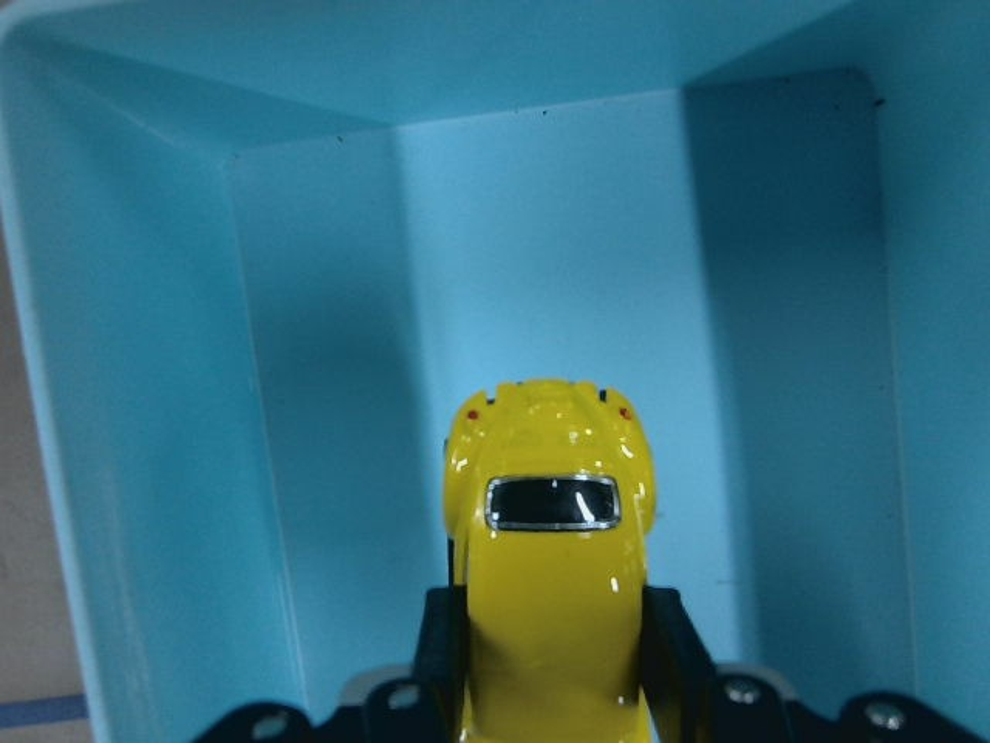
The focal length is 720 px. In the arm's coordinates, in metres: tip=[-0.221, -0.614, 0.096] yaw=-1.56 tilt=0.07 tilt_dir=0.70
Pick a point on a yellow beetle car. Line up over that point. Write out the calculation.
Yellow beetle car: at (548, 479)
Going straight down, the gripper lands at: (552, 635)
Error right in the image ≈ -0.002 m
Error up in the image ≈ 0.037 m
Image right, in the arm's axes = (cos(yaw), sin(yaw)) = (cos(-1.56), sin(-1.56)) = (0.011, -1.000)
Image up, in the arm's axes = (-sin(yaw), cos(yaw)) = (1.000, 0.011)
Move = error right · image right + error up · image up = -0.002 · (0.011, -1.000) + 0.037 · (1.000, 0.011) = (0.037, 0.002) m
New position = tip + move = (-0.221, -0.614) + (0.037, 0.002) = (-0.184, -0.612) m
Distance to move = √(0.037² + 0.002²) = 0.037 m
Lined up before the move (within 0.02 m)? 0.037 ≥ 0.02, so no
